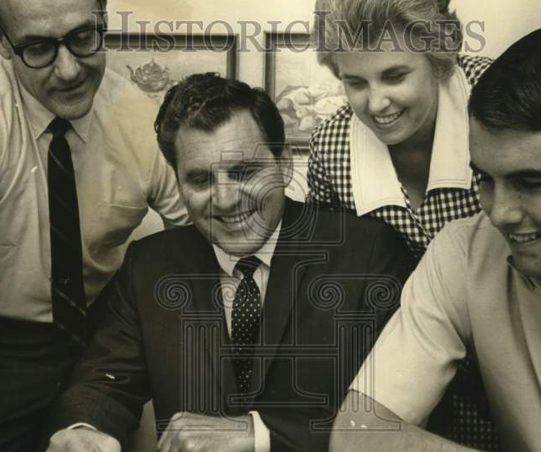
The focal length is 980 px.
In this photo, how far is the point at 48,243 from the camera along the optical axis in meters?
2.26

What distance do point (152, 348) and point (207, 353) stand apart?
126 millimetres

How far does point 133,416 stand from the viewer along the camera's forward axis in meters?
2.19

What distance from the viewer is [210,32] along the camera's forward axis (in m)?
2.22

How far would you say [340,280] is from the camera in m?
2.19

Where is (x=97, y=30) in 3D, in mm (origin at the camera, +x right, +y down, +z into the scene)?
(-393, -444, 2233)

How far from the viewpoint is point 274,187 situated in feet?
7.20

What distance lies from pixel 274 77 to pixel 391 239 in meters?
0.45

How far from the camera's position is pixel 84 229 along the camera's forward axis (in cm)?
226

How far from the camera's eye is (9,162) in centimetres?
225

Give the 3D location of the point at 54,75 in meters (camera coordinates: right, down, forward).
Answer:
(-0.49, -0.34, 2.25)

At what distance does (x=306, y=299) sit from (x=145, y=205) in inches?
16.8

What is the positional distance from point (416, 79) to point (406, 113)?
0.26 feet

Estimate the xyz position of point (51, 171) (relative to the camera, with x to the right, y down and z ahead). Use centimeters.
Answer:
(-50, -12, 226)

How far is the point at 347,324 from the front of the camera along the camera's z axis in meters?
2.19

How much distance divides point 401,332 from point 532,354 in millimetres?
292

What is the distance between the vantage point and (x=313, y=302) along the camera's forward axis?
2.20 meters

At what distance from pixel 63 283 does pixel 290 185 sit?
0.57m
